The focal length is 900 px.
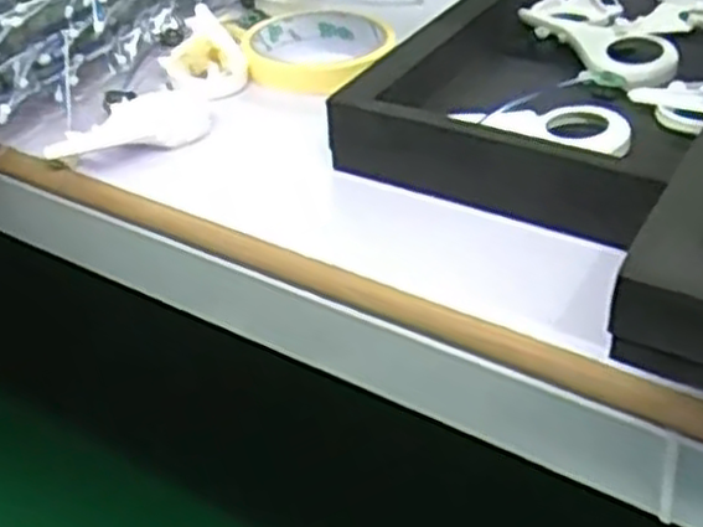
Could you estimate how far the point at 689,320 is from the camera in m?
0.243

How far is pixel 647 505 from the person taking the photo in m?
0.328

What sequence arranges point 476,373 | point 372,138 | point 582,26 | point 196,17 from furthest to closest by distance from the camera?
point 196,17 > point 582,26 > point 372,138 > point 476,373

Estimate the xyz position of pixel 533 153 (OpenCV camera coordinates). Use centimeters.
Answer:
(7.5, -4.5, 37.2)

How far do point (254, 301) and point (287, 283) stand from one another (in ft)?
0.090

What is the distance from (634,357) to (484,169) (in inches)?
5.50

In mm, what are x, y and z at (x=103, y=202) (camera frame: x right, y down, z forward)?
(-119, -29, 429)

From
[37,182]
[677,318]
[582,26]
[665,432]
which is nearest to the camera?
[677,318]

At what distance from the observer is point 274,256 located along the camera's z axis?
1.248 feet

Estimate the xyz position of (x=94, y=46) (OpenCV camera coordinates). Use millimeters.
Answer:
(-145, -122, 505)

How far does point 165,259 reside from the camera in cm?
42.8

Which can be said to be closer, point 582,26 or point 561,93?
point 561,93

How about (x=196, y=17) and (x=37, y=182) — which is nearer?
(x=37, y=182)

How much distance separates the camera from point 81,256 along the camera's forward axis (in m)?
0.462

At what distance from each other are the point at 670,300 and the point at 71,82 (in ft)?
1.169

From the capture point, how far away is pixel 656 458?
314 mm

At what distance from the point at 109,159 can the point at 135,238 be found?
4.3 centimetres

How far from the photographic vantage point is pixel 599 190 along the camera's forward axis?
1.219 ft

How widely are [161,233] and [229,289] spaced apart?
0.042 metres

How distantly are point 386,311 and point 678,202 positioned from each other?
12.5cm

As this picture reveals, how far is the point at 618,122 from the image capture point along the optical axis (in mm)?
407

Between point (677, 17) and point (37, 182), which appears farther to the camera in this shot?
point (677, 17)

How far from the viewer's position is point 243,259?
0.391m
